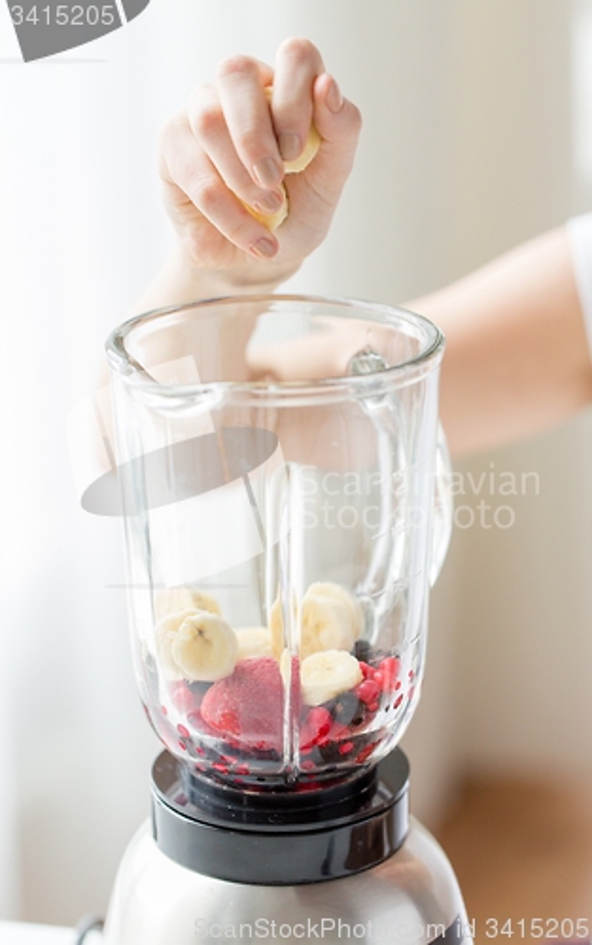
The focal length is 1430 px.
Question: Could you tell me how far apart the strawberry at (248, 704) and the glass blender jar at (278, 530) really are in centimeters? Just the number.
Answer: 7.4

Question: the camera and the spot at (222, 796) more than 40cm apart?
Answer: Yes.

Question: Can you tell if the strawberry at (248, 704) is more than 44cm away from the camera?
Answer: Yes.

